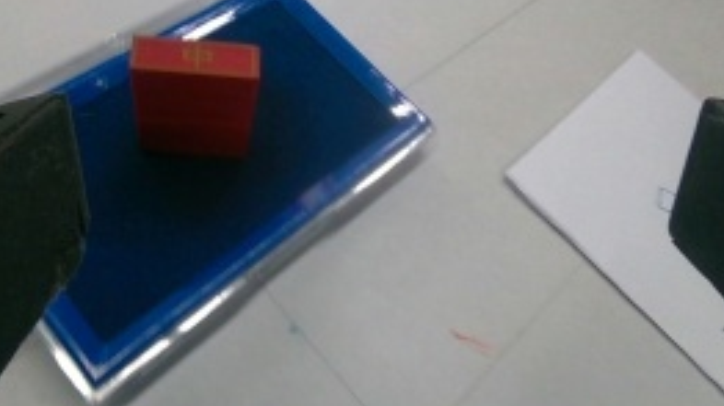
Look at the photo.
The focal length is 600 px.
Q1. Please check if the small red rectangular block near x=197, y=95's width goes beyond 0.052 meters. Return a boolean.
A1. False

